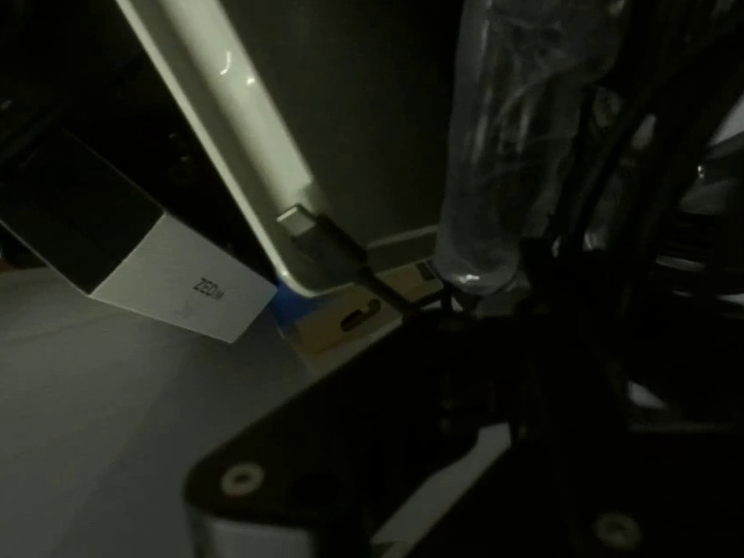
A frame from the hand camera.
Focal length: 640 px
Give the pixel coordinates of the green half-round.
The camera can't see the green half-round from here.

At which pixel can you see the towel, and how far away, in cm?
I'd need a view that shows the towel, and this one doesn't.

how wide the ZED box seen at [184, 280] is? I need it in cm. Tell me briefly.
Best guess: 4.5 cm.

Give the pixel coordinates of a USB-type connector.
[327, 245]

